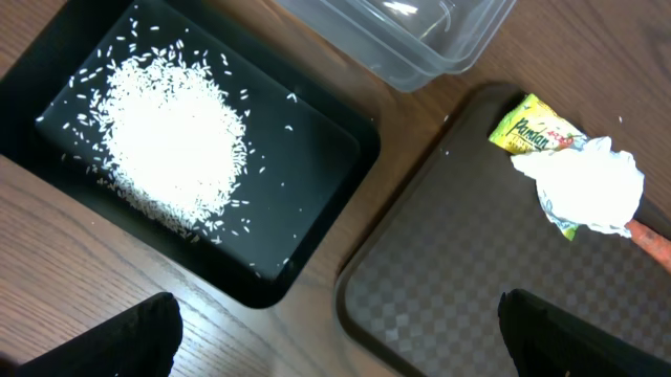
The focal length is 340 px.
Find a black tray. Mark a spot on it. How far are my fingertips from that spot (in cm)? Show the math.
Where the fingertips would meet: at (334, 309), depth ≈ 9.5 cm
Black tray: at (318, 157), depth ≈ 32.5 cm
Ahead = object depth − fingertip depth = 32.5 − 9.5 = 23.0 cm
Right of the fingertips ≈ -1.8 cm
Down from the fingertips ≈ -6.4 cm
Distance = √(ahead² + right² + down²) = √(23.0² + (-1.8)² + (-6.4)²) = 23.9 cm
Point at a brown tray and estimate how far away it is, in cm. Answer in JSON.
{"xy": [464, 244], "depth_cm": 34.0}
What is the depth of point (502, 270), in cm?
34.5
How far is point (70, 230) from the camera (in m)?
0.295
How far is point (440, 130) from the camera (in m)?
0.346
